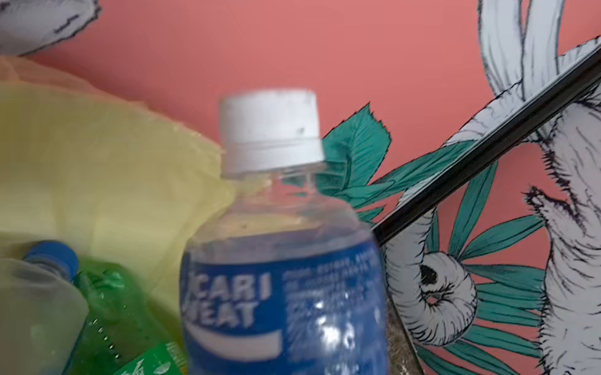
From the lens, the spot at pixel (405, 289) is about 80.4 centimeters away.
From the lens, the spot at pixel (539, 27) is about 47.5 centimeters away.
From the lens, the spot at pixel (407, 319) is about 79.8 centimeters away.
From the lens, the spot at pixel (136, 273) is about 32.0 centimeters away.
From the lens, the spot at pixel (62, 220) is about 27.4 centimeters away.
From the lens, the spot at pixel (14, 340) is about 20.5 centimeters away.
